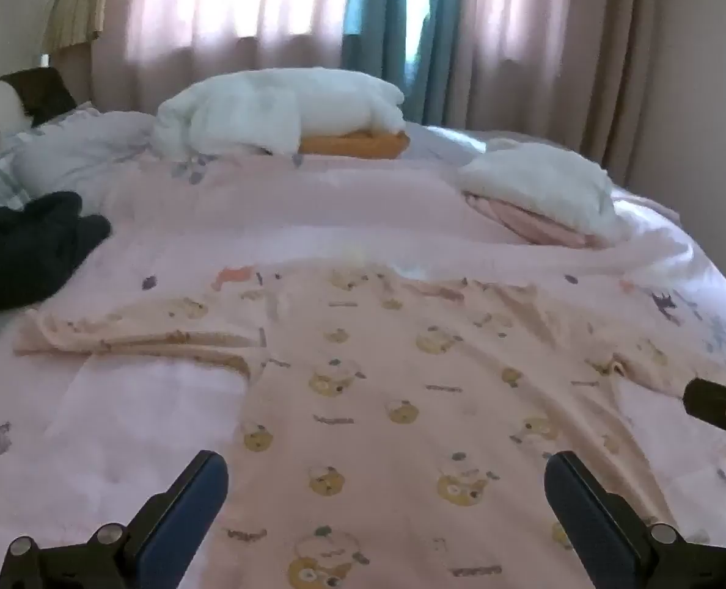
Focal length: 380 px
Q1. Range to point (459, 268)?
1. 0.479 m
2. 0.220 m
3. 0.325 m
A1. 1

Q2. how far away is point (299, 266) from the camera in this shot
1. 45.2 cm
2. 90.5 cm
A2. 1

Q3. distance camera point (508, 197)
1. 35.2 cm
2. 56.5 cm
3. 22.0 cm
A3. 2

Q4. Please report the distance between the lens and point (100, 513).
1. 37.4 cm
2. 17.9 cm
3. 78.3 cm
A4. 2

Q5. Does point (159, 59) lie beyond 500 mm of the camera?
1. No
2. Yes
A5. 2

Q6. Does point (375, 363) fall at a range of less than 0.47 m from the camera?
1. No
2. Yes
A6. 2

